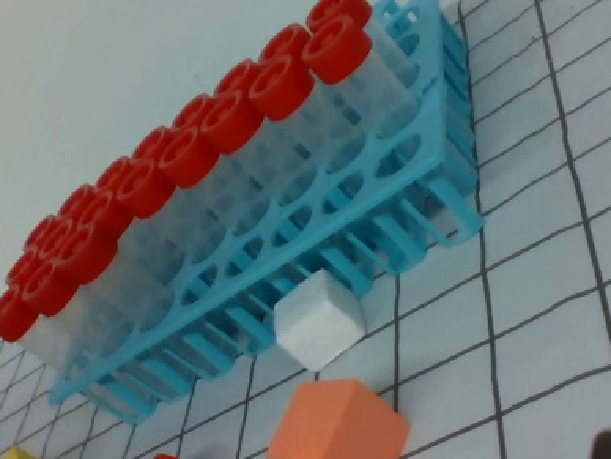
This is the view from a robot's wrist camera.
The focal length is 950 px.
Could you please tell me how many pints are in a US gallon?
Eight pints.
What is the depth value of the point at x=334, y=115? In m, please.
The point at x=334, y=115 appears at a camera distance of 0.435 m.
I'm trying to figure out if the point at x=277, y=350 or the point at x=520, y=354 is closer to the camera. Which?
Measured from the camera, the closer of the point at x=277, y=350 and the point at x=520, y=354 is the point at x=520, y=354.
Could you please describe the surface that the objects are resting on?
They are resting on a white surface marked with a grid of dark lines.
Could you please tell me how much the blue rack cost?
I'm sorry, but the price of the rack can't be told from the photo.
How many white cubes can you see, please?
One white cube.
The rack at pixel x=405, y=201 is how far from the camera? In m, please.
Judging by eye, the rack at pixel x=405, y=201 is 0.422 m from the camera.
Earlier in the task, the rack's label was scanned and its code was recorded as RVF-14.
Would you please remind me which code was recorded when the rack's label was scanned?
The recorded code was RVF-14.
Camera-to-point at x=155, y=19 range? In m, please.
The photo places the point at x=155, y=19 at a depth of 0.628 m.
